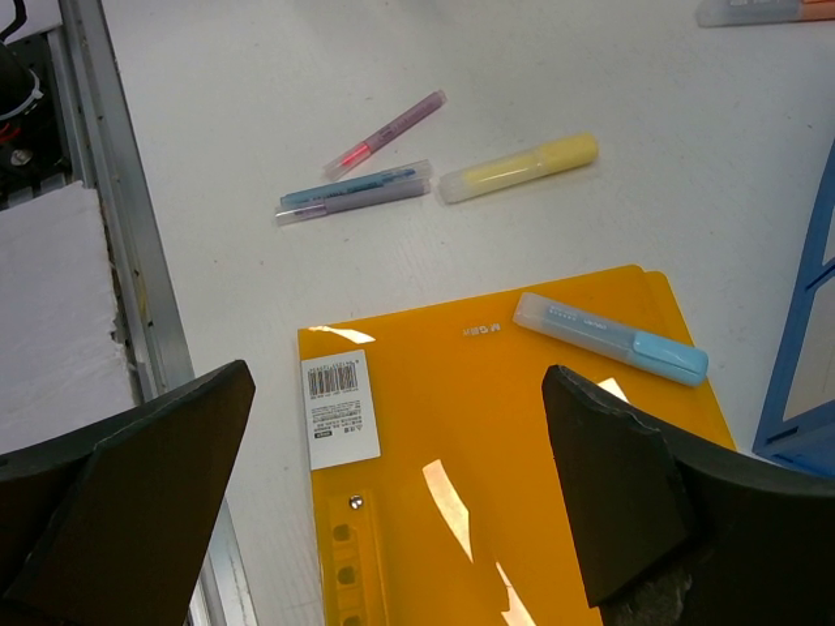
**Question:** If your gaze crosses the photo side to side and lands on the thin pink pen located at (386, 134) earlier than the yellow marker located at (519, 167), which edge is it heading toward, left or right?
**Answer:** Right.

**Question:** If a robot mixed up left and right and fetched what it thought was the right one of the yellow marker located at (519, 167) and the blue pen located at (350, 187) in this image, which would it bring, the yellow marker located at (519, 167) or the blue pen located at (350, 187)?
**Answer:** The blue pen.

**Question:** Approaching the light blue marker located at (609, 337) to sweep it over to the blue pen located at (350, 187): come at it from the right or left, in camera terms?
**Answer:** Right.

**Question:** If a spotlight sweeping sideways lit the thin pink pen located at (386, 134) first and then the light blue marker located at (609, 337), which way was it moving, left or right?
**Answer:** Right.

